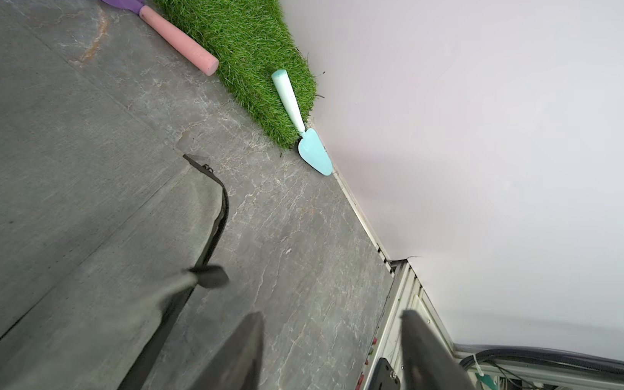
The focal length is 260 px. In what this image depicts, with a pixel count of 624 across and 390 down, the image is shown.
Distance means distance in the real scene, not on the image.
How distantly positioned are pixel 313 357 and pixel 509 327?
505 millimetres

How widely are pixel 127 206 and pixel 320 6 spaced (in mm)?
424

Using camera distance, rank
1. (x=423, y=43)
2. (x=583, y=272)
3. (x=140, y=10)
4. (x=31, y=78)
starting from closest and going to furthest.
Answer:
(x=31, y=78)
(x=140, y=10)
(x=423, y=43)
(x=583, y=272)

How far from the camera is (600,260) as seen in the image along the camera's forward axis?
42.3 centimetres

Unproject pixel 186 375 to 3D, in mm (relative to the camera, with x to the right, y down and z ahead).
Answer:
(-129, 175, 285)

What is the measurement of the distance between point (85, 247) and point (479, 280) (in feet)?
2.241

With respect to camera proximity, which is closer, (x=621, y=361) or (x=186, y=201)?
(x=186, y=201)

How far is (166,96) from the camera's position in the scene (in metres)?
0.336

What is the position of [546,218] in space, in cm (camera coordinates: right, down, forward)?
(41.9, 3.9, 43.5)

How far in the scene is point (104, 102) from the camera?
29.0 centimetres

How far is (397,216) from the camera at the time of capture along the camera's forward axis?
1.966 feet

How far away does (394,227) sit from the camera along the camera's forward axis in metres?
0.621

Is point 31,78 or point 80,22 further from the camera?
point 80,22

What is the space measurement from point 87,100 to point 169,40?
125mm

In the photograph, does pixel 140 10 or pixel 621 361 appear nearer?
pixel 140 10

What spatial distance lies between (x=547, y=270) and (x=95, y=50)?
779 millimetres

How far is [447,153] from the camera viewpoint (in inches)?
18.32

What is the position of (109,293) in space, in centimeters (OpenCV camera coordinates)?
(-19.0, 8.6, 25.9)

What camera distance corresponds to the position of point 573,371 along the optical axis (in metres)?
0.515

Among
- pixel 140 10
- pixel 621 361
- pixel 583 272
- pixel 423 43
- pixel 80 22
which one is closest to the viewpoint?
pixel 80 22

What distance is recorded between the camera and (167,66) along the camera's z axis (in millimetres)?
346

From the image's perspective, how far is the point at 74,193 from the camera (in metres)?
0.259

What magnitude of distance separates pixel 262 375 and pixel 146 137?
306mm
